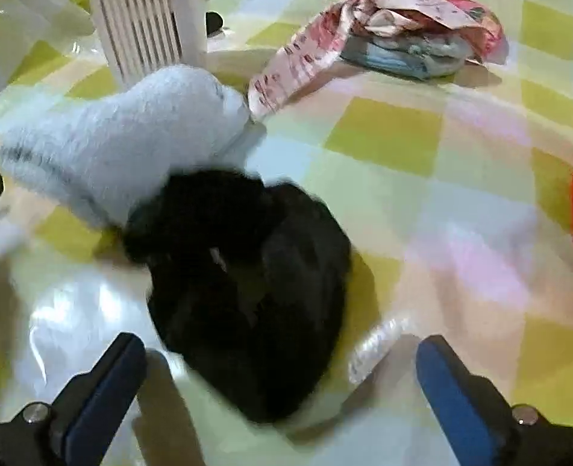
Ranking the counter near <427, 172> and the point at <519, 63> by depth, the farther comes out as the point at <519, 63>.
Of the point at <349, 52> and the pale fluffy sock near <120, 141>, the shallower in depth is the pale fluffy sock near <120, 141>.
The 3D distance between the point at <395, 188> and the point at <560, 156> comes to 117mm.
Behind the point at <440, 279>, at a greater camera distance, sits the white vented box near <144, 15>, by 38mm.
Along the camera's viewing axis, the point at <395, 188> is 156mm out.
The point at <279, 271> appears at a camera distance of 102mm.
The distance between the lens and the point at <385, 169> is 164mm.
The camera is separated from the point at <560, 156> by 170mm.
